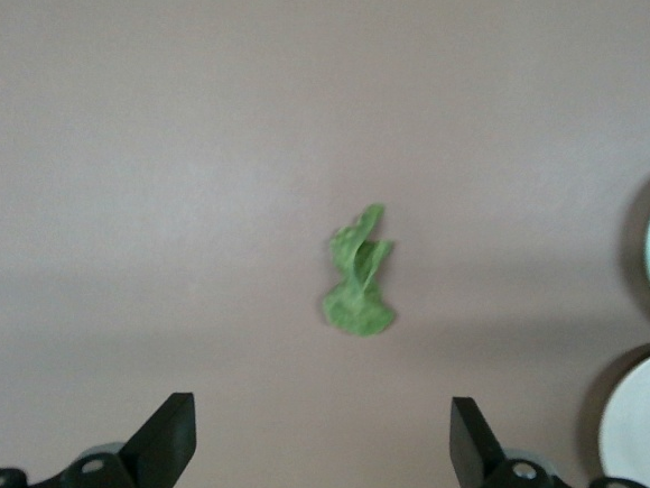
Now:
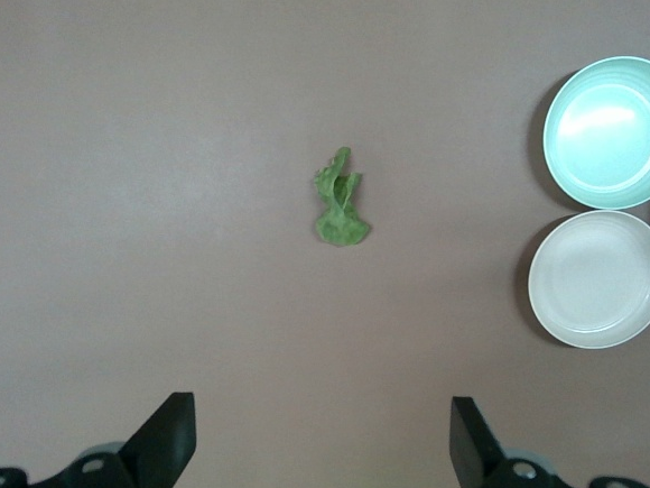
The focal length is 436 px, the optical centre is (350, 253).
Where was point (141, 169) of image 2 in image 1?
[106, 192]
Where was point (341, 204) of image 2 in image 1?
[361, 282]
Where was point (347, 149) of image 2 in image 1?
[381, 208]
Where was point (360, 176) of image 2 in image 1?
[392, 246]
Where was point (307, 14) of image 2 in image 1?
[356, 26]
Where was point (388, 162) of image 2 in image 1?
[432, 232]
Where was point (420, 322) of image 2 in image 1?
[444, 454]
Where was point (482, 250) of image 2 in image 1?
[542, 370]
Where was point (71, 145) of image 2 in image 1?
[21, 146]
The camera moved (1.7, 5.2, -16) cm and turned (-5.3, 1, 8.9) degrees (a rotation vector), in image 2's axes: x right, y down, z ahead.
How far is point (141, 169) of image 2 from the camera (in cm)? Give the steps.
In image 1: (106, 192)
Lens distortion: small
With the camera's turn undone = (106, 192) rotated by (5.3, -1, -8.9) degrees = (83, 190)
Shift in x = 83 - 141 = -58 px
Pixels from centre = 83 - 350 = -267 px
Depth = (focal length × move right - pixels from centre × move ahead) / shift = (436 × 1.7 - (-267) × (-16)) / (-58) = (741.2 - 4272) / (-58) = -3530.8 / (-58) = 60.9 cm
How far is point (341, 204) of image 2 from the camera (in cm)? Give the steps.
In image 1: (361, 282)
Lens distortion: small
With the camera's turn undone = (361, 282) rotated by (5.3, -1, -8.9) degrees = (355, 240)
Shift in y = 240 - 204 = 36 px
Pixels from centre = 240 - 253 = -13 px
Depth = (focal length × move down - pixels from centre × move ahead) / shift = (436 × 5.2 - (-13) × (-16)) / 36 = (2267.2 - 208) / 36 = 2059.2 / 36 = 57.2 cm
